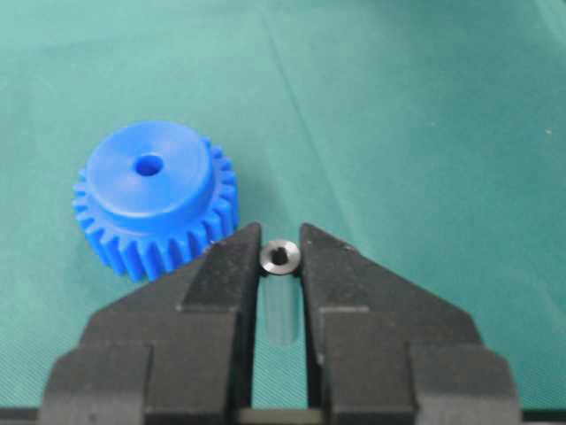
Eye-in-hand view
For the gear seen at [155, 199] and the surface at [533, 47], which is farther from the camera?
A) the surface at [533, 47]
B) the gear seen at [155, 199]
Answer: A)
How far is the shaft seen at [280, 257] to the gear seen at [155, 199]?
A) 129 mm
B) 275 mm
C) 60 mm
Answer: A)
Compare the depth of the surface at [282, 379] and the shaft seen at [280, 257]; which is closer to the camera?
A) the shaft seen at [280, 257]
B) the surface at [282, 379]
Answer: A)
